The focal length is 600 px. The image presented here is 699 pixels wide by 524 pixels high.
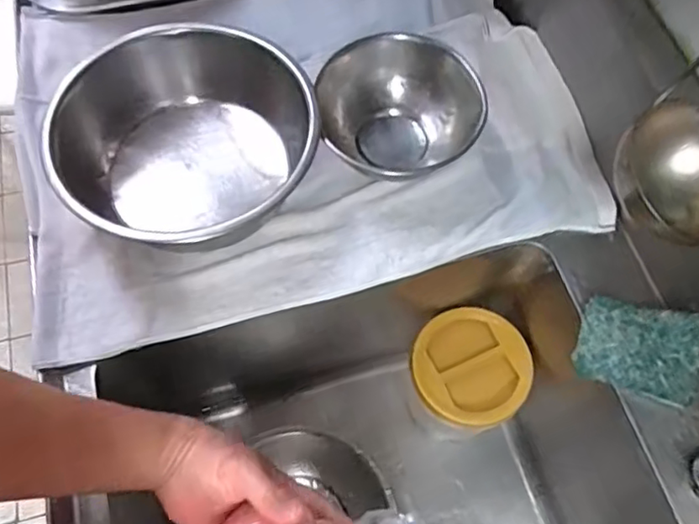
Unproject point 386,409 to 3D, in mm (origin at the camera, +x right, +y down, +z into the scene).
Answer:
(53, 213, 871)

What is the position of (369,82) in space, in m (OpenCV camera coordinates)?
(0.021, -0.190, 0.639)

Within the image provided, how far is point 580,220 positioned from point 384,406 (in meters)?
0.401

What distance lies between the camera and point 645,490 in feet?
2.474

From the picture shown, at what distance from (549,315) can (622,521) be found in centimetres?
28.9

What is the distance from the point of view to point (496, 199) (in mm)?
619

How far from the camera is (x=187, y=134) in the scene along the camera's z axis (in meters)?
0.656

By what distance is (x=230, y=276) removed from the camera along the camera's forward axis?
0.594 metres

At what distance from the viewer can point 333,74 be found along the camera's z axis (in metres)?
0.623

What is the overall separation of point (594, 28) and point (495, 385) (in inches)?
16.06

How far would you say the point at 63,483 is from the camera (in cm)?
41.7

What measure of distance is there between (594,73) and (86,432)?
589 mm

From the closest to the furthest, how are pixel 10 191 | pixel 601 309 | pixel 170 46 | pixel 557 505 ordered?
pixel 601 309 < pixel 170 46 < pixel 557 505 < pixel 10 191

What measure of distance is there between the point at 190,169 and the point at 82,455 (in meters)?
0.339

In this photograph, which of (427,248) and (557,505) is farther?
(557,505)

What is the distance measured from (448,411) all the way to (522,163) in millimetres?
294

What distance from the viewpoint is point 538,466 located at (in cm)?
83.1

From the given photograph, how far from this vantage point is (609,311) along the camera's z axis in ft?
1.824

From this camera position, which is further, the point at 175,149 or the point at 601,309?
the point at 175,149

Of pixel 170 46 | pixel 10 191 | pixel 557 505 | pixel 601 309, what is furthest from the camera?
pixel 10 191

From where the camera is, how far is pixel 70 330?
565 mm

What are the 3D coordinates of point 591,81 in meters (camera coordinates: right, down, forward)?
(0.259, -0.193, 0.645)

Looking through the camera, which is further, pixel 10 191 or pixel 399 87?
pixel 10 191
